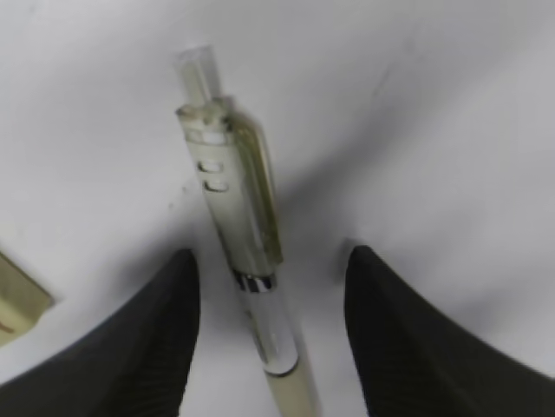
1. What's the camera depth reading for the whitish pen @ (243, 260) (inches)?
4.2
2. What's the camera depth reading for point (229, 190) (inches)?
3.8
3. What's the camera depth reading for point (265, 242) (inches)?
4.2
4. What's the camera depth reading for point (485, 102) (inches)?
3.9
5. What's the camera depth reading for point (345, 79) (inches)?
3.7
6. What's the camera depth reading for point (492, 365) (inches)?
2.7
